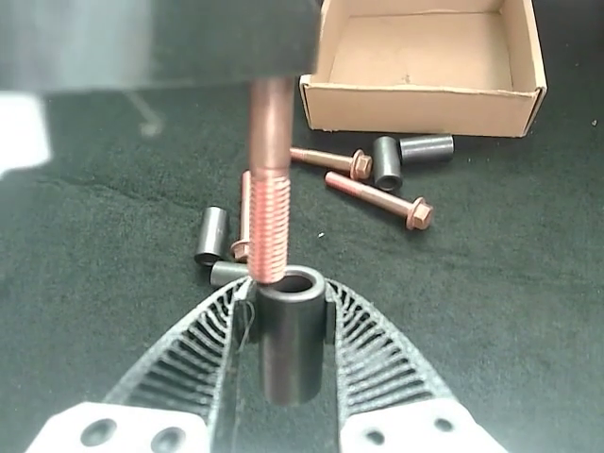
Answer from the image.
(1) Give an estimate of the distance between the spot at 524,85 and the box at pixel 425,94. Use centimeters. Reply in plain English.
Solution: About 7.2 cm, straight-line.
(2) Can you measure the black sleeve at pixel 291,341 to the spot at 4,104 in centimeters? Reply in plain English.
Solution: Roughly 42.1 cm.
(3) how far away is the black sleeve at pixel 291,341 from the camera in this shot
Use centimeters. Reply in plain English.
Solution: It's 12.0 cm away.
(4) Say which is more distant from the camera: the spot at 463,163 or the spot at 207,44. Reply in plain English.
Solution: The spot at 463,163 is the more distant one.
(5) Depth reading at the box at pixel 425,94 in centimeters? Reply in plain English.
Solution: Its depth is about 27.6 cm.
